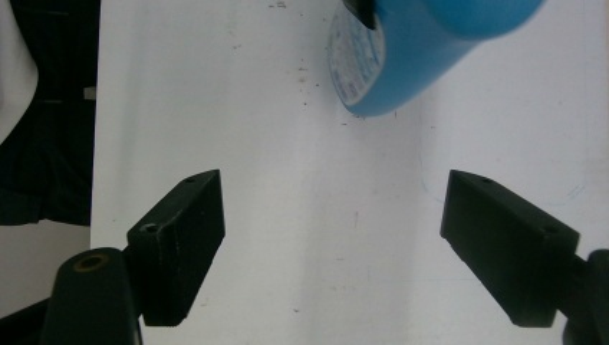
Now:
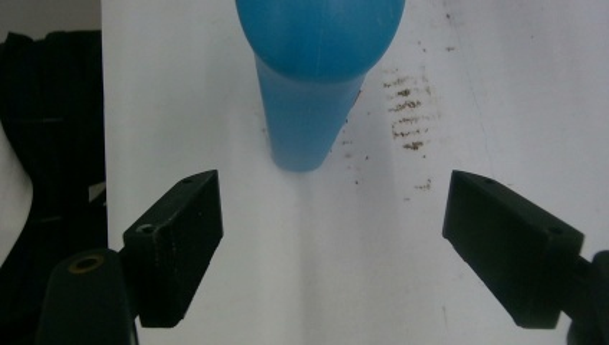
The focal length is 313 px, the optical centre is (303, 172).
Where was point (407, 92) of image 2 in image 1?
hidden
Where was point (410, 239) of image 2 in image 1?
[342, 155]
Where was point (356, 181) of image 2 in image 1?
[307, 102]
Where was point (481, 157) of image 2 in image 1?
[416, 100]
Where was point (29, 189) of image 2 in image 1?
[35, 73]
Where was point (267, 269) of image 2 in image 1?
[223, 159]
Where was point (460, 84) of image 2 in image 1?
hidden
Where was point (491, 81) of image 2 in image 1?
hidden
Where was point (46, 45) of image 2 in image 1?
out of view
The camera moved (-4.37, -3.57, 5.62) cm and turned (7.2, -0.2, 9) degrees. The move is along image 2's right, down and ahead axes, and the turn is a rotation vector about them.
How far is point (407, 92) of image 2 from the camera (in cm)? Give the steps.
Same point in image 1: hidden, so can't triangulate
Depth by eye ≈ 25.8 cm
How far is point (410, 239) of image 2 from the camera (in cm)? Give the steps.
Same point in image 1: (342, 155)
Lens distortion: small
Without the rotation = (342, 155) rotated by (-7.2, 0.2, -9) degrees = (343, 188)
Shift in x = 343 − 410 = -67 px
Pixels from centre = 343 − 303 = 40 px
Depth = (focal length × move right − pixels from centre × move ahead) ÷ shift = (313 × (-4.37) − 40 × 5.62) ÷ (-67) = (-1367.81 − 224.8) ÷ (-67) = -1592.61 ÷ (-67) = 23.8 cm
